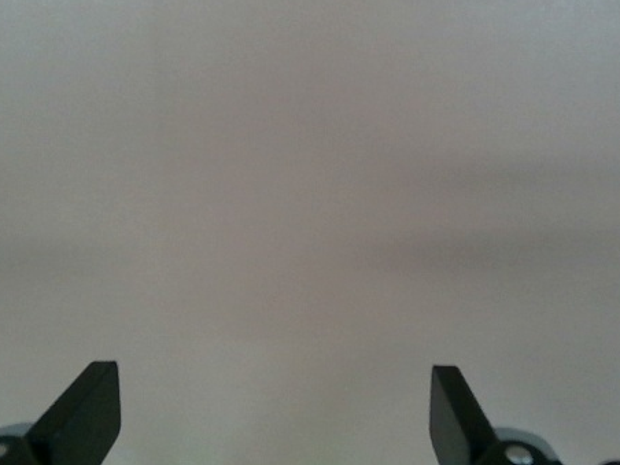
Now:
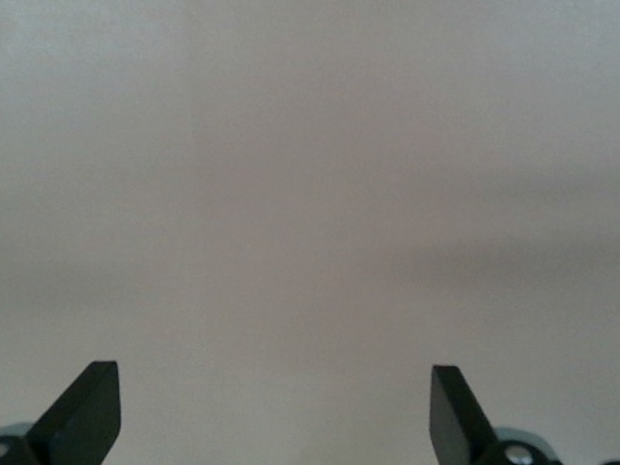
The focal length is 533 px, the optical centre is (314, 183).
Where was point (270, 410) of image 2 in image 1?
[226, 376]
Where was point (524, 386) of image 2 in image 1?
[480, 357]
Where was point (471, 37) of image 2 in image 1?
[447, 2]
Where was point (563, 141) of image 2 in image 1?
[532, 115]
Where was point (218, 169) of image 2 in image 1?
[180, 126]
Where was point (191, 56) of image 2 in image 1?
[155, 5]
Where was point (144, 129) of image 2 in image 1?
[102, 80]
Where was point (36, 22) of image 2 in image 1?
out of view
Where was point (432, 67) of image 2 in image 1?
[406, 31]
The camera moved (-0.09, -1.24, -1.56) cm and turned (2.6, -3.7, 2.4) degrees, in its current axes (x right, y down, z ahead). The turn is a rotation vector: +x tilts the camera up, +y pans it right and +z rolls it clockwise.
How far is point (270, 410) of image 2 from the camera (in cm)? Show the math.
In image 1: (226, 376)
Lens distortion: small
With the camera's turn undone = (226, 376) rotated by (-2.6, 3.7, -2.4) degrees = (268, 405)
Parallax in y = 405 - 410 = -5 px, too small to triangulate
Depth: about 62.1 cm
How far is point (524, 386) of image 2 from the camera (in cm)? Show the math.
In image 1: (480, 357)
Lens distortion: small
With the camera's turn undone = (480, 357) rotated by (-2.6, 3.7, -2.4) degrees = (530, 380)
Parallax in x = 530 - 524 = 6 px, too small to triangulate
Depth: about 61.5 cm
